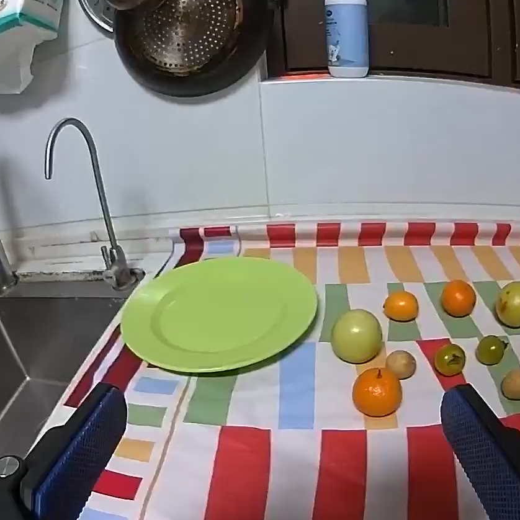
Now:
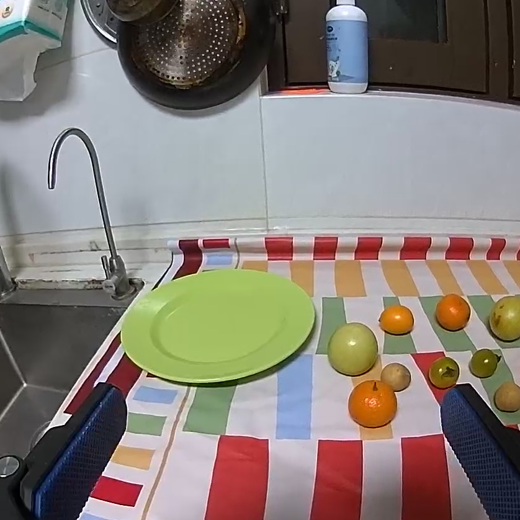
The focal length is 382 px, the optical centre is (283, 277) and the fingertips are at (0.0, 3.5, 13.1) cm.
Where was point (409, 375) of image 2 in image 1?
[414, 362]
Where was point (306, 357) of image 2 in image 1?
[309, 345]
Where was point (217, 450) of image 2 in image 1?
[218, 441]
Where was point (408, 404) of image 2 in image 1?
[414, 393]
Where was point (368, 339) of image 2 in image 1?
[372, 325]
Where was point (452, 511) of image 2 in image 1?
[458, 503]
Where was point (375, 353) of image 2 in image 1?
[379, 340]
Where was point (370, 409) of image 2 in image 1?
[375, 398]
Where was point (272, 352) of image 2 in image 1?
[273, 340]
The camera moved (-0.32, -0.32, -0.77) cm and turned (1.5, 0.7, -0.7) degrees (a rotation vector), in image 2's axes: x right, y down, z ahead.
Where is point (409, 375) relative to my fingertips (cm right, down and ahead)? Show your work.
Match in image 1: (414, 362)
Lens distortion: small
With the camera's turn undone = (414, 362) rotated by (-1.5, -0.7, 0.7) degrees = (408, 374)
Disparity in x = 408 − 409 = -1 px, too small to triangulate
Depth ≈ 33.0 cm
Right of the camera ≈ 11.6 cm
Down from the camera ≈ 9.0 cm
From the fingertips = (right, down, depth) − fingertips = (11.6, 9.0, 33.0) − (0.0, 3.5, 13.1) = (11.6, 5.5, 19.9) cm
Between the fingers? no
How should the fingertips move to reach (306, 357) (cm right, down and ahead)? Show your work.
Match in image 1: (309, 345)
Lens distortion: small
With the camera's turn undone = (309, 345) rotated by (-1.5, -0.7, 0.7) degrees = (304, 356)
Disparity in x = 304 − 306 = -2 px, too small to triangulate
Depth ≈ 38.5 cm
Right of the camera ≈ 2.4 cm
Down from the camera ≈ 8.2 cm
From the fingertips = (right, down, depth) − fingertips = (2.4, 8.2, 38.5) − (0.0, 3.5, 13.1) = (2.4, 4.7, 25.4) cm
Between the fingers? no
